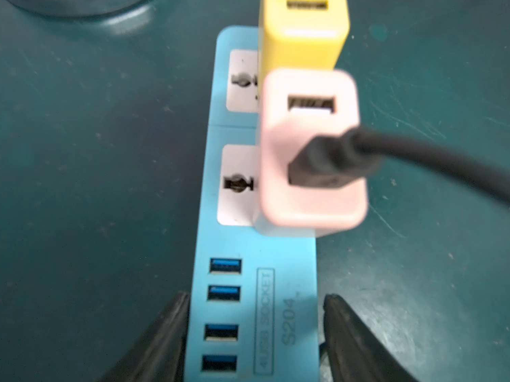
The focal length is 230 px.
Between the yellow adapter at pixel column 304, row 26 and the light-blue power strip, which sits closer to the tool tip? Tell me briefly.
Should be the light-blue power strip.
Hey, is the pink adapter at pixel column 308, row 104 within 0.1 metres of your fingertips right now?
Yes
